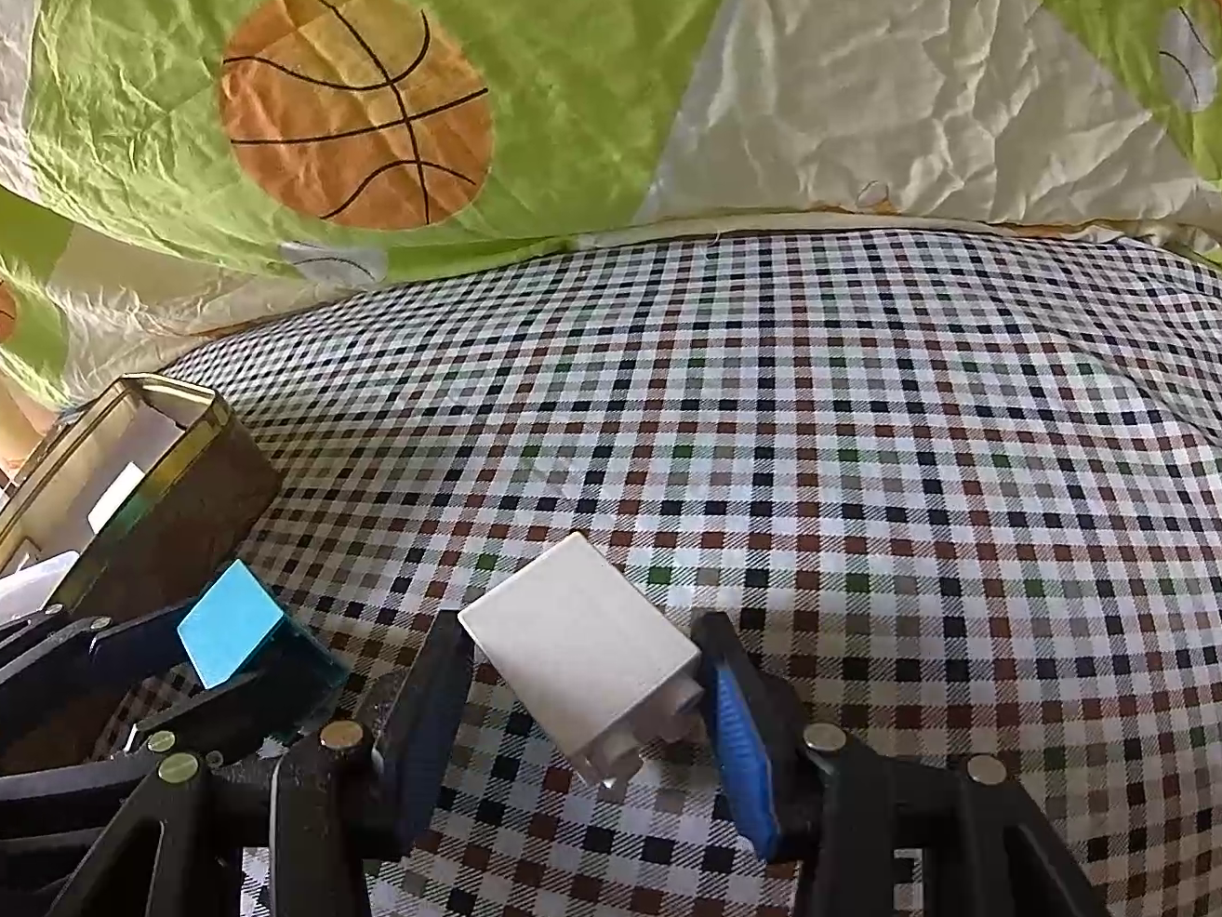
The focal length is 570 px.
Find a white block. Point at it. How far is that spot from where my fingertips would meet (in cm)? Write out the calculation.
Where the fingertips would meet: at (583, 635), depth ≈ 12.9 cm
White block: at (582, 657), depth ≈ 10.0 cm
Forward = object depth − fingertip depth = 10.0 − 12.9 = -2.9 cm
Right of the fingertips ≈ 0.0 cm
Down from the fingertips ≈ -0.4 cm
Distance = √(forward² + right² + down²) = √((-2.9)² + 0.0² + (-0.4)²) = 2.9 cm
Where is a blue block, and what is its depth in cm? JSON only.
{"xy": [233, 629], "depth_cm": 12.8}
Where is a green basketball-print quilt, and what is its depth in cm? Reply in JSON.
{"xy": [573, 24], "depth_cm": 19.6}
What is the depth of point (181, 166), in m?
0.25
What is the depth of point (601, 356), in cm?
23.4
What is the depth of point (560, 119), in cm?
23.2
